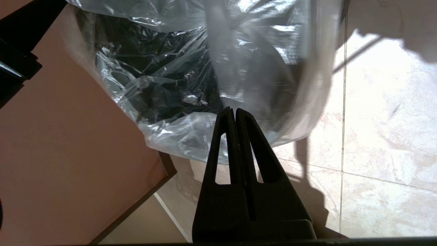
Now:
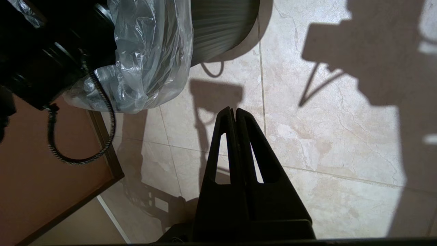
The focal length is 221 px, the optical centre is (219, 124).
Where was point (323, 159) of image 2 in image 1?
[421, 173]
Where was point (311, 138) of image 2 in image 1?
[406, 149]
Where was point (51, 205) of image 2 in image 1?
[116, 204]
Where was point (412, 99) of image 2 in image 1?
out of view
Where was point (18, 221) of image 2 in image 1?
[92, 219]
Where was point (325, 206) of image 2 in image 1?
[417, 222]
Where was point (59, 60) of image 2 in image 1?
moved
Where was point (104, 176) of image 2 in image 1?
[159, 173]
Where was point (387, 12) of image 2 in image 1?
out of view
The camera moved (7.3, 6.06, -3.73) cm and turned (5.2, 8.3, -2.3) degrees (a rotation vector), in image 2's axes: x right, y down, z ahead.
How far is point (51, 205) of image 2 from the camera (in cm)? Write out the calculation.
Match in image 1: (116, 204)
Lens distortion: small
With the camera's turn undone = (116, 204) rotated by (-5.2, -8.3, 2.3) degrees = (65, 230)
Parallax in y = 230 - 205 = 25 px
Pixels from centre = 230 - 124 = 106 px
Depth = (focal length * move down - pixels from centre * move ahead) / parallax = (221 * 6.06 - 106 * (-3.73)) / 25 = (1339.26 - (-395.38)) / 25 = 1734.64 / 25 = 69.4 cm
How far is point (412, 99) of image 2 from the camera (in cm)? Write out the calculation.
Match in image 1: out of view, so can't triangulate
Estimated depth ~ 33.2 cm
